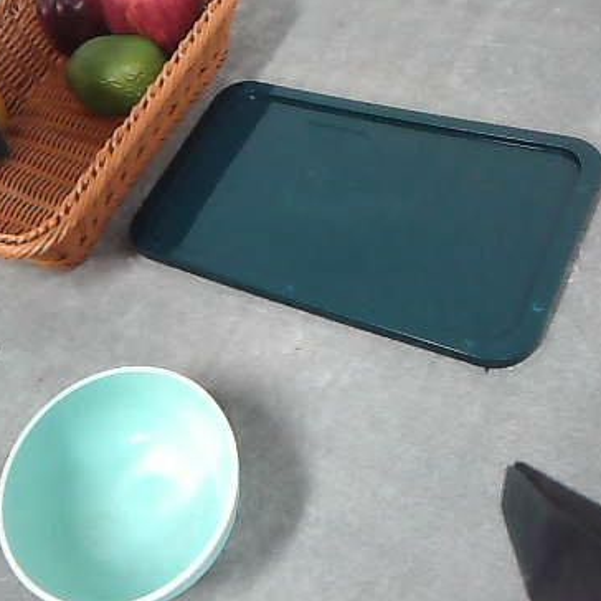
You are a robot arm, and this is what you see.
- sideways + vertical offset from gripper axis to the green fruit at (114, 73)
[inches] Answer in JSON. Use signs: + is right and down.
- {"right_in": -3.1, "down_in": -1.5}
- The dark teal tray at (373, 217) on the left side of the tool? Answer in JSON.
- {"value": false}
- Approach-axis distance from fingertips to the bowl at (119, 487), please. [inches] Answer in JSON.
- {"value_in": 9.4}
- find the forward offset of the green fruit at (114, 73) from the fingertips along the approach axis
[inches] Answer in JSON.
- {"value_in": 17.1}
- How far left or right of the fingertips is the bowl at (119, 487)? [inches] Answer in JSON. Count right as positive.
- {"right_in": -2.4}
